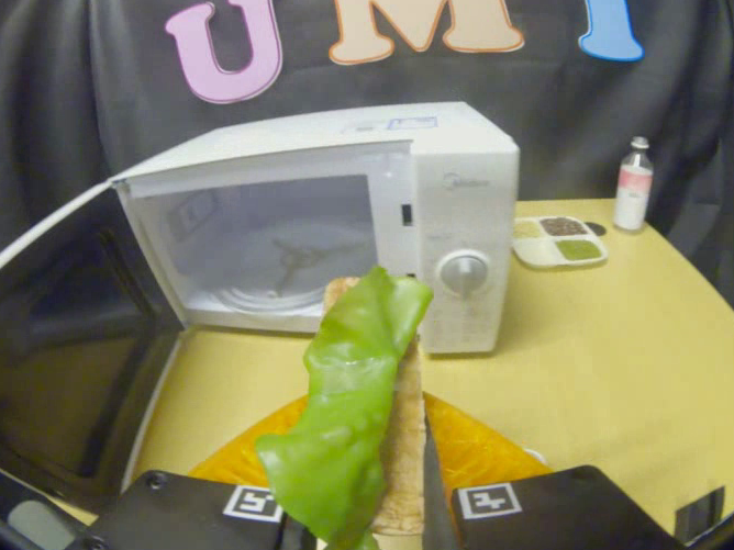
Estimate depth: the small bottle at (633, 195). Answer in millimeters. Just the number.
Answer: 475
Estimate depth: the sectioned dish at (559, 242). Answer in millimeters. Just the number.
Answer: 524
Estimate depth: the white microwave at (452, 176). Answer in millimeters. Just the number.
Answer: 244
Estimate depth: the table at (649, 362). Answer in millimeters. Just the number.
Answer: 301
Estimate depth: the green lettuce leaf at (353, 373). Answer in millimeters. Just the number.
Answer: 95
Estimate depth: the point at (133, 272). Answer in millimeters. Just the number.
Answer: 354
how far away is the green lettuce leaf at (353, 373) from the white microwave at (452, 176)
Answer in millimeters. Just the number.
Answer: 200
